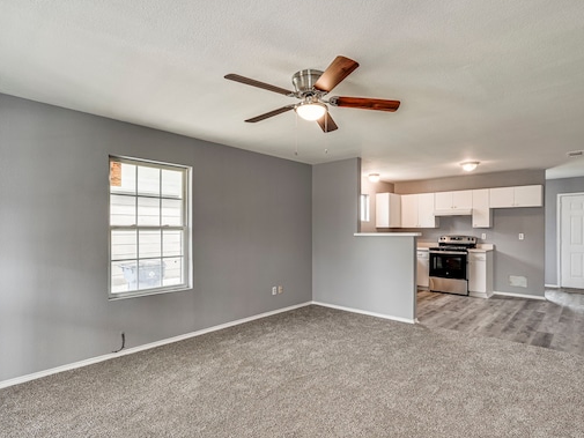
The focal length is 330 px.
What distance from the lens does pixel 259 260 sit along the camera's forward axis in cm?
491

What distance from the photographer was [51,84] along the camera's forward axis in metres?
2.80

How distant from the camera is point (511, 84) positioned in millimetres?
2484

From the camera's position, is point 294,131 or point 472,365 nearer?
point 472,365

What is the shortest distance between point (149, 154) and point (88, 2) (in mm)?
2143

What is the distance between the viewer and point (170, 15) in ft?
6.13

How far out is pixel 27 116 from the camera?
10.2 feet

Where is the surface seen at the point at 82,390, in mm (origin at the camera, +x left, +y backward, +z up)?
(1685, -2789, -1392)

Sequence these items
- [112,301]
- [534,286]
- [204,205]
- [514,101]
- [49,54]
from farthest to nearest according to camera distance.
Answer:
[534,286] → [204,205] → [112,301] → [514,101] → [49,54]

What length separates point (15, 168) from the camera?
3.04 metres

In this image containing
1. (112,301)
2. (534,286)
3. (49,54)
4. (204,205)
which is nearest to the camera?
(49,54)

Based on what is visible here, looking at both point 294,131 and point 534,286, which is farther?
point 534,286

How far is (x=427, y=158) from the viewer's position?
16.7ft

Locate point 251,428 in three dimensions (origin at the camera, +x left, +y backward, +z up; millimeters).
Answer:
(260, -2171, -1378)

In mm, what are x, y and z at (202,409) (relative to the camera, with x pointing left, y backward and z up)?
(637, -2425, -1386)

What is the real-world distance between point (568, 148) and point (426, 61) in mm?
3518

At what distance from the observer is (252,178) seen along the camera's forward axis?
4876mm

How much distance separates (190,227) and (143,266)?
68 cm

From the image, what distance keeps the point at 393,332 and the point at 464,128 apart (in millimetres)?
2549

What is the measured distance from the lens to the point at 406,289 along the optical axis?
4557 millimetres

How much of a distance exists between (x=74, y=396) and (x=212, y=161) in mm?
2822

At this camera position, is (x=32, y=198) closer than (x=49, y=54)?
No

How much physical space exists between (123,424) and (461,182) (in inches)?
264
